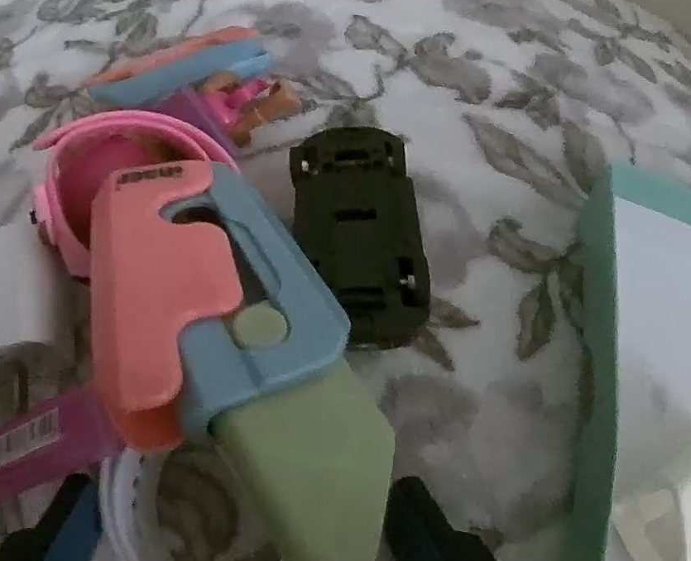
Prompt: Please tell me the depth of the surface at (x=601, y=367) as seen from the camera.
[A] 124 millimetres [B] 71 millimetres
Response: A

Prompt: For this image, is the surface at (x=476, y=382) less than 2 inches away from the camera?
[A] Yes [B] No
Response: B

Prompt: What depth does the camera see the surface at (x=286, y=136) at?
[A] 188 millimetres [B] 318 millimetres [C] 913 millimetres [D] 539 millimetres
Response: A

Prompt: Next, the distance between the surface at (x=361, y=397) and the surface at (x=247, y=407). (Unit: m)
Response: 0.022 metres

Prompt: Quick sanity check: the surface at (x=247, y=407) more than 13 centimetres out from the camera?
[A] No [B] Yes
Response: A

